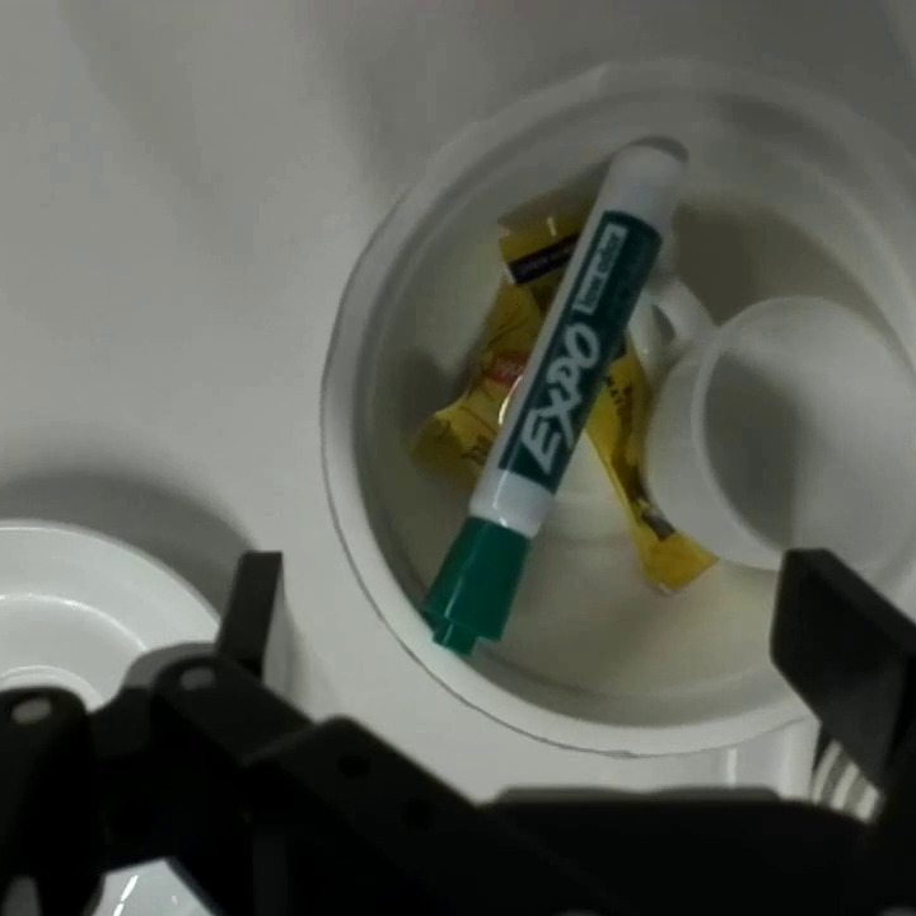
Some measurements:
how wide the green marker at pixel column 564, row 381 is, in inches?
0.6in.
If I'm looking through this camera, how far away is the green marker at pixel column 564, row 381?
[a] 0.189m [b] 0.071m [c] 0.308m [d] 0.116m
a
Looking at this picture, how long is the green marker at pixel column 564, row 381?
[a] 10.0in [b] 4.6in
b
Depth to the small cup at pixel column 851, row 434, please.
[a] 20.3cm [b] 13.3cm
a
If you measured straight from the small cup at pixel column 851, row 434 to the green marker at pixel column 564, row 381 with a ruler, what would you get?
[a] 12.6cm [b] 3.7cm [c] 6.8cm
c
